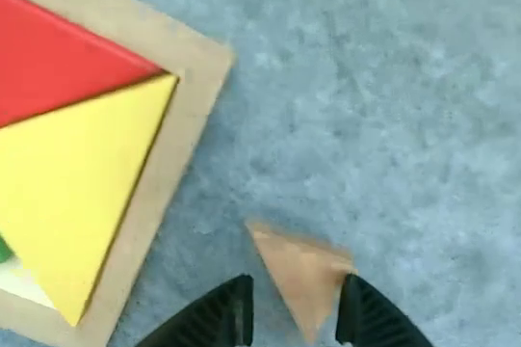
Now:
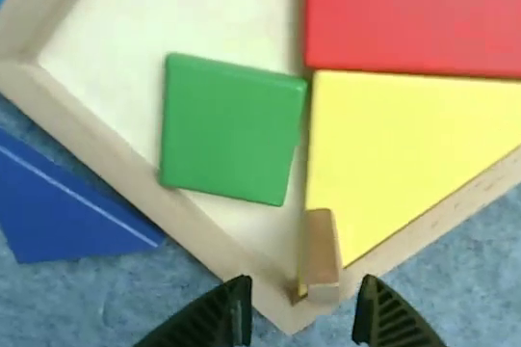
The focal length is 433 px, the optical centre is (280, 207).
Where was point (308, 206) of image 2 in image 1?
[20, 256]
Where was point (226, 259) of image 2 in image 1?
[3, 316]
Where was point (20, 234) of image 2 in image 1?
out of view
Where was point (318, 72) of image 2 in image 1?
out of view
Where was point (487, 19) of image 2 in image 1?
[30, 55]
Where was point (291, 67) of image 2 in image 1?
out of view
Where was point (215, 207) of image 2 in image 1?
out of view
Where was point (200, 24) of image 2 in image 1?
out of view
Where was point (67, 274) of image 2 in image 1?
out of view
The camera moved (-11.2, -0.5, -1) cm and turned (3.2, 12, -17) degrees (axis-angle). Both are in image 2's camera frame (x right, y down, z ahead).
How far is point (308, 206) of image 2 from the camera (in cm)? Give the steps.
Same point in image 1: (20, 256)
Lens distortion: small
With the camera's turn undone = (20, 256) rotated by (-3.2, -12, 17) degrees = (-131, 184)
Parallax in x = -131 - 308 = -439 px
Pixels from centre = -131 - 280 = -411 px
Depth = (focal length * move right - pixels from centre * move ahead) / parallax = (433 * (-11.2) - (-411) * (-1)) / (-439) = (-4849.6 - 411) / (-439) = -5260.6 / (-439) = 12.0 cm
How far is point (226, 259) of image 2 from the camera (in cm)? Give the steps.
Same point in image 1: (3, 316)
Lens distortion: small
With the camera's turn undone = (3, 316) rotated by (-3.2, -12, 17) degrees = (-181, 246)
Parallax in x = -181 - 226 = -407 px
Pixels from centre = -181 - 280 = -461 px
Depth = (focal length * move right - pixels from centre * move ahead) / parallax = (433 * (-11.2) - (-461) * (-1)) / (-407) = (-4849.6 - 461) / (-407) = -5310.6 / (-407) = 13.0 cm
